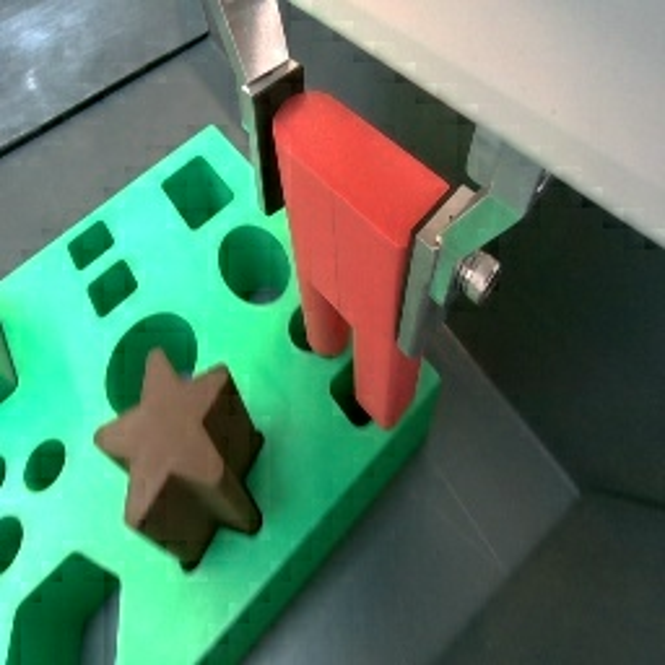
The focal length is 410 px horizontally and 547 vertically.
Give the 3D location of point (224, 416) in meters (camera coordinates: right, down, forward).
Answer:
(-0.041, 0.026, 0.165)

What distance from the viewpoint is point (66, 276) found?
260mm

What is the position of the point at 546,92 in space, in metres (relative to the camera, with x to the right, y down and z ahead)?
(0.036, -0.029, 0.065)

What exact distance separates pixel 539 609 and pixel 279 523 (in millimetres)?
122

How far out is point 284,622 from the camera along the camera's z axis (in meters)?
0.21

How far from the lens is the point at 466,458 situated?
234mm

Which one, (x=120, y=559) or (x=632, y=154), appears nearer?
(x=632, y=154)

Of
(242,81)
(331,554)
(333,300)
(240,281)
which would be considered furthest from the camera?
(240,281)

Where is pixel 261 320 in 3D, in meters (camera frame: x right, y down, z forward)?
(-0.036, -0.005, 0.229)

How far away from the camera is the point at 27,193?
15.05 inches

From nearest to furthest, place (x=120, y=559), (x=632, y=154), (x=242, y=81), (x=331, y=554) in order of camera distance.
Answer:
(x=632, y=154) < (x=242, y=81) < (x=120, y=559) < (x=331, y=554)

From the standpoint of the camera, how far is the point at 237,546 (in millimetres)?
180

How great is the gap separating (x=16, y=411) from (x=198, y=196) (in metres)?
0.16

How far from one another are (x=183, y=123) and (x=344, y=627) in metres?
0.36

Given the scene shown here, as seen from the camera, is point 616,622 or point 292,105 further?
point 616,622

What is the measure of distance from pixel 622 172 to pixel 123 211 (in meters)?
0.29

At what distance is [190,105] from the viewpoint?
1.347 feet

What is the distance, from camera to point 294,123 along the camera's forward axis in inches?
5.16

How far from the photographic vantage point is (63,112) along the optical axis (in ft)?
1.39

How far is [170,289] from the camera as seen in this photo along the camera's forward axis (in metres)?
0.25

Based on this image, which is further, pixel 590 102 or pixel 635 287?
pixel 635 287

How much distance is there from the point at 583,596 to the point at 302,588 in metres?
0.13

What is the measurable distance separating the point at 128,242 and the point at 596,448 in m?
0.29
